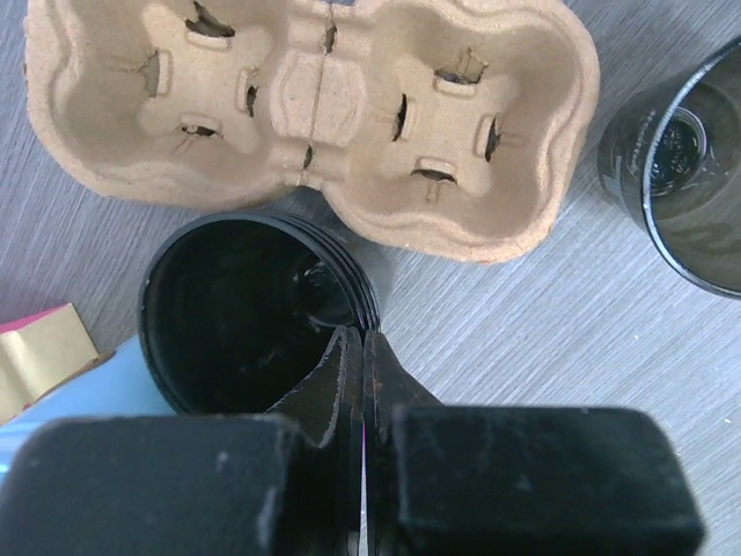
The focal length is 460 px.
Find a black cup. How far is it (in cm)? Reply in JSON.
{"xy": [248, 292], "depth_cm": 21.1}
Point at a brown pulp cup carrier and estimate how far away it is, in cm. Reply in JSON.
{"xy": [435, 116], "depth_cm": 21.6}
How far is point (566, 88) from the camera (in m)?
0.173
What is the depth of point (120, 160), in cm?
19.0
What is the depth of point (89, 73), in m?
0.177
